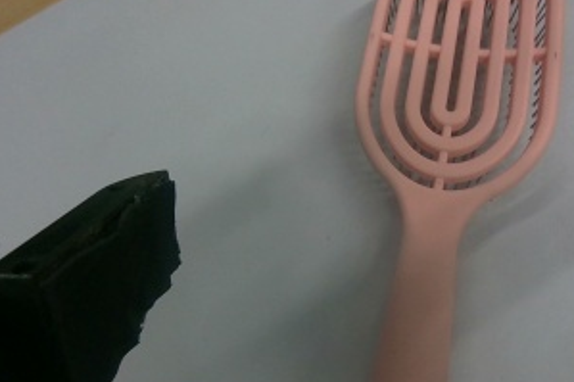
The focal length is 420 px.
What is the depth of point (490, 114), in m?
0.149
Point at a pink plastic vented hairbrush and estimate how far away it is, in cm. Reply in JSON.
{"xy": [459, 91], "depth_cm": 15.4}
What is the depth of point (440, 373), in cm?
13.1
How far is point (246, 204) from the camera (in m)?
0.187
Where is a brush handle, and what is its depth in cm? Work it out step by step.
Location: (411, 369)
Opposite edges: (388, 307), (451, 313)
Span in the image = √((451 − 388)² + (313 − 307)²) = 63 px
Real span ≈ 2.1 cm
Depth = focal length × real span / span in the image = 420 × 2.1 / 63 = 14.0 cm
